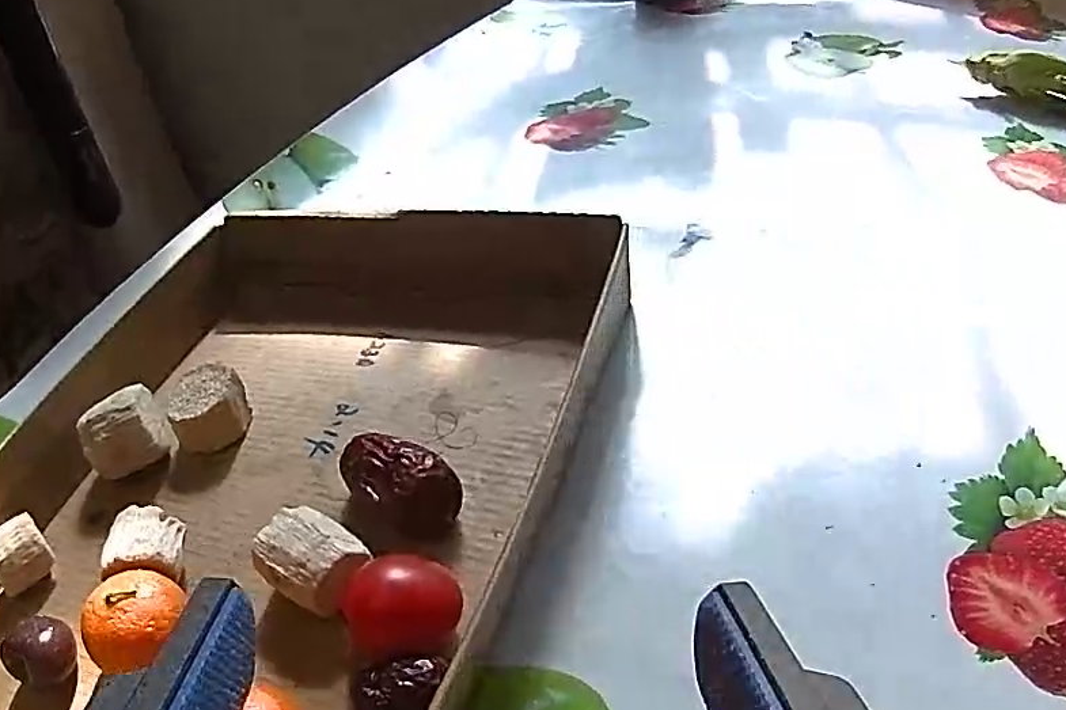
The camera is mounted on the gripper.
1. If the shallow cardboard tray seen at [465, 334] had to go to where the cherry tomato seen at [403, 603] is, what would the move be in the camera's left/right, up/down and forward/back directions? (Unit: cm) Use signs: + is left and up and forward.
+1.5, -7.7, -12.2
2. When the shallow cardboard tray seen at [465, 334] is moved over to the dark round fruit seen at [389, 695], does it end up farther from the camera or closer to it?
closer
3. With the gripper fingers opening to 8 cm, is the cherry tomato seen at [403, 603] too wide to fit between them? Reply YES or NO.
NO
